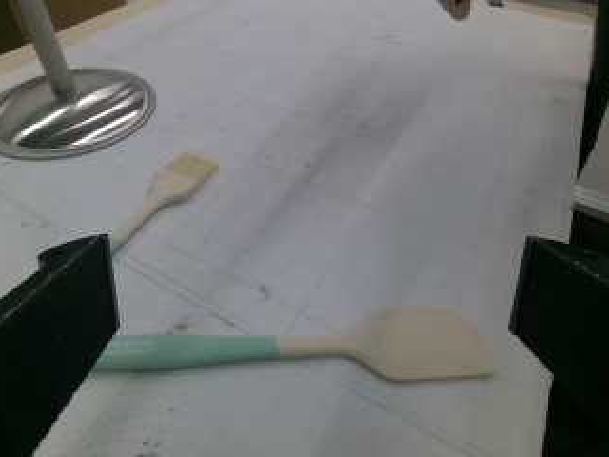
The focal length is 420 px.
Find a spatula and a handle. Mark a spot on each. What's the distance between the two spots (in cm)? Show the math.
Spatula: at (413, 341), depth ≈ 21.2 cm
Handle: at (141, 353), depth ≈ 20.0 cm
Difference across the image ≈ 13.6 cm
Depth difference = 21.2 − 20.0 = 1.2 cm
Distance = √(difference across the image² + depth difference²) = √(13.6² + 1.2²) = 13.7 cm
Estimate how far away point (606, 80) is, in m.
0.392
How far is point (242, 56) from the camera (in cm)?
44.2
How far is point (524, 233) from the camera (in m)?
0.269
